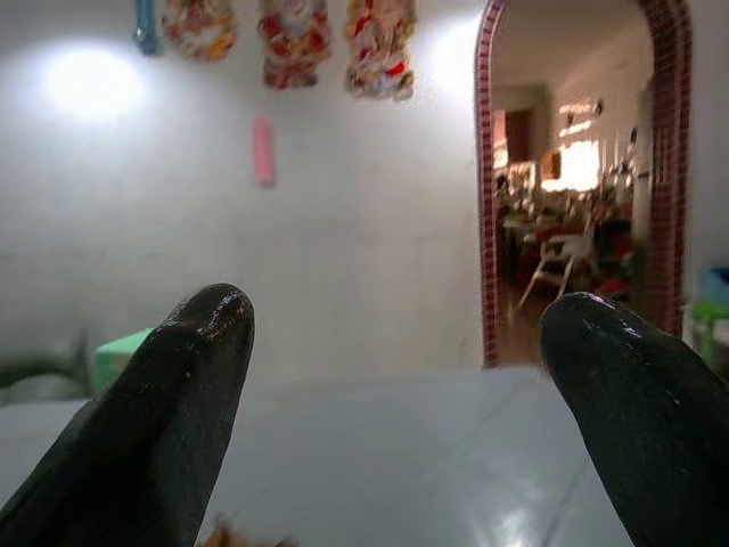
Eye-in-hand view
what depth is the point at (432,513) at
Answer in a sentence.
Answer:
From where the picture was taken, the point at (432,513) is about 37.2cm away.
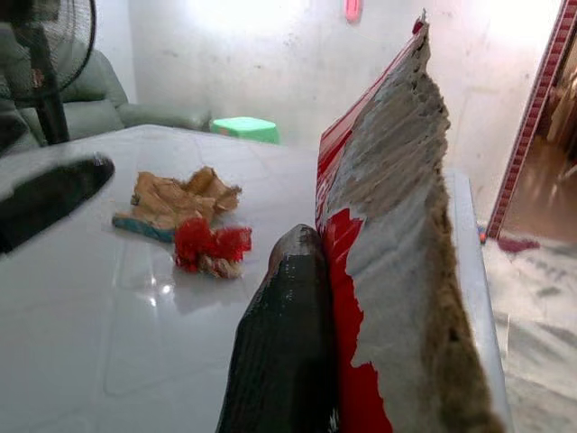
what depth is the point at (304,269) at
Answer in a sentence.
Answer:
From where the picture was taken, the point at (304,269) is about 7.3cm away.
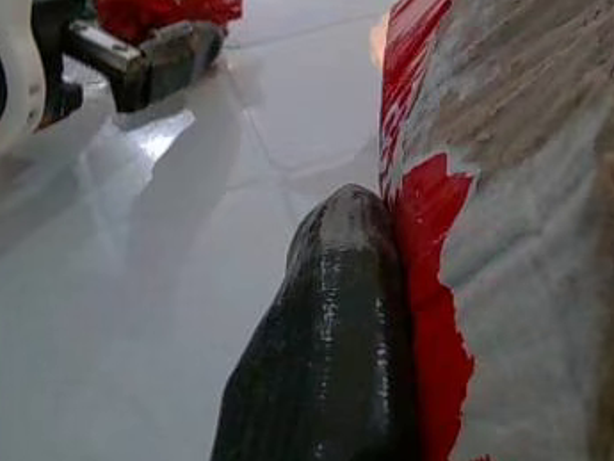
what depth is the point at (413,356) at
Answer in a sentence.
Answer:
From where the picture was taken, the point at (413,356) is about 7.2cm away.
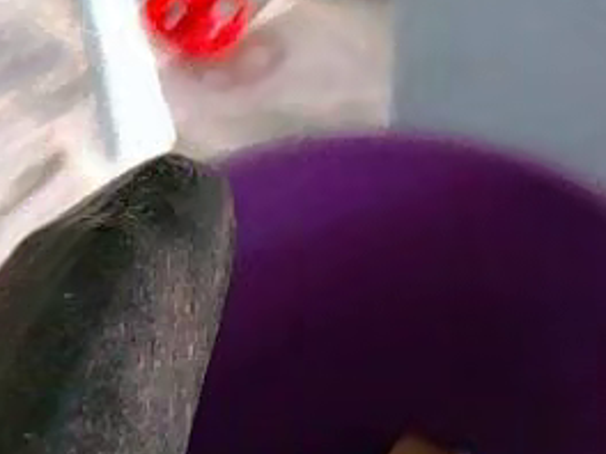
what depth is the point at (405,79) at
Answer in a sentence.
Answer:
From where the picture was taken, the point at (405,79) is about 51.6cm away.
